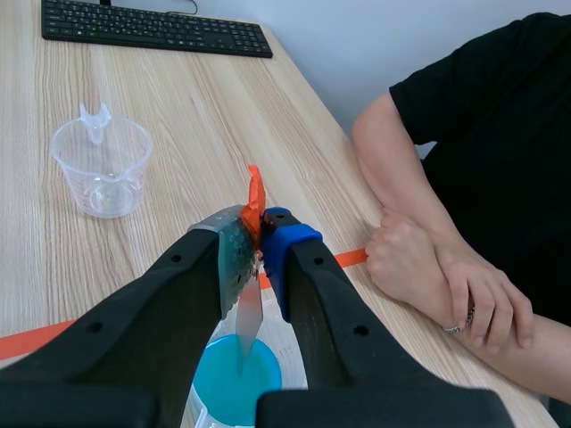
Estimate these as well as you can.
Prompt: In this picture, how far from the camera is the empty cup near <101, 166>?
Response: Approximately 423 mm

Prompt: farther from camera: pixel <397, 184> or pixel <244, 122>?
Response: Pixel <244, 122>

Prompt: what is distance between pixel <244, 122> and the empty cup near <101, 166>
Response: Approximately 240 mm

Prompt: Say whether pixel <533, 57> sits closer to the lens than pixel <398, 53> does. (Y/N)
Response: Y

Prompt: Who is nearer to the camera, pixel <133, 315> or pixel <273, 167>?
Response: Pixel <133, 315>

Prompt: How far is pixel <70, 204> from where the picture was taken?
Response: Approximately 398 mm

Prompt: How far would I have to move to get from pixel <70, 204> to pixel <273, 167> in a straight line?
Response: Approximately 271 mm

